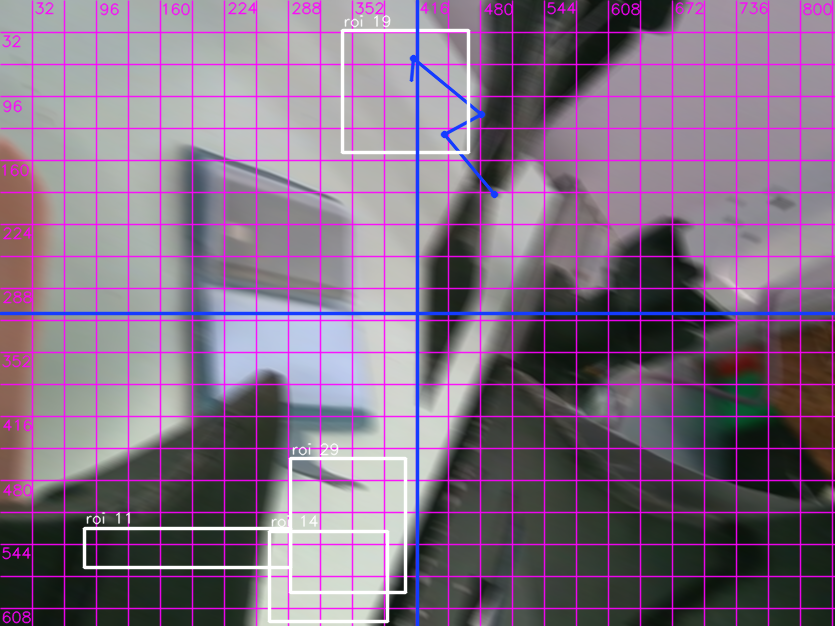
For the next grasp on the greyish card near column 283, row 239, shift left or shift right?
left
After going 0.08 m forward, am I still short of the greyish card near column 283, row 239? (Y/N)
Y
